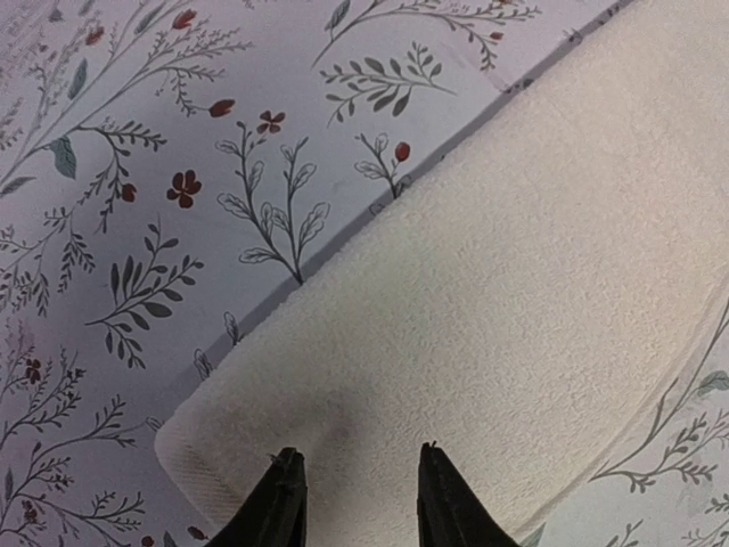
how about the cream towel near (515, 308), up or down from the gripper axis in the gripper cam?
up
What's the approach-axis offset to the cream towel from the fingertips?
about 0.044 m
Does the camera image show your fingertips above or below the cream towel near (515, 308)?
below
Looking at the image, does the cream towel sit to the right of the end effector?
yes
